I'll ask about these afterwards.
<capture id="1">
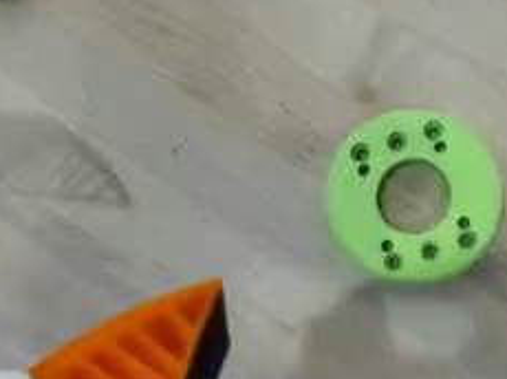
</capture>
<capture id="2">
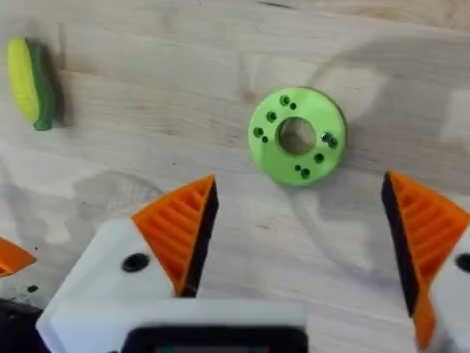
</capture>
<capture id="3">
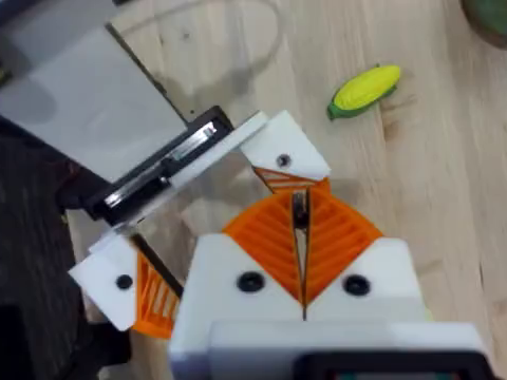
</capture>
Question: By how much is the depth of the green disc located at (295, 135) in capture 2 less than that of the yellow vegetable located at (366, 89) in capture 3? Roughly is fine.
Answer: 59 mm

